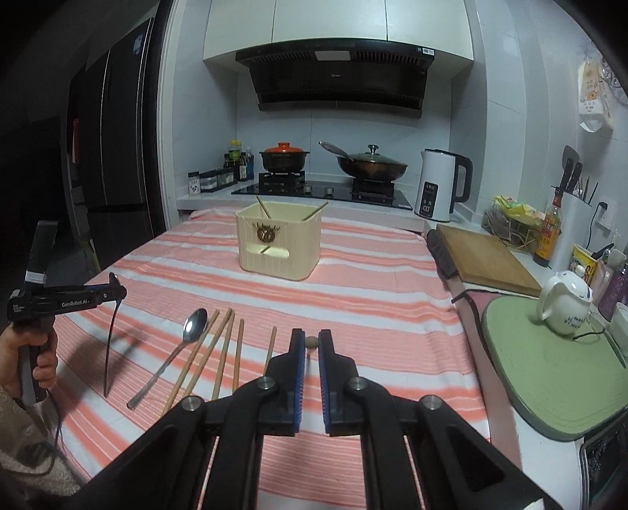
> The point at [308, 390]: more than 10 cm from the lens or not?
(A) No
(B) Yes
(B)
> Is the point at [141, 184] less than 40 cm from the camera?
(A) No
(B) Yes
(A)
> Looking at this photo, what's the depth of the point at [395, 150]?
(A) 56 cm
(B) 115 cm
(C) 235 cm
(B)
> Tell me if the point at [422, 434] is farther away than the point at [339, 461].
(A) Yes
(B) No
(B)
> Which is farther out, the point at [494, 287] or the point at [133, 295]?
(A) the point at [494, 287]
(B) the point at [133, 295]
(B)
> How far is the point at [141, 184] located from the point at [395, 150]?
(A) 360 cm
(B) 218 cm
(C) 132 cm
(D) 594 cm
(C)
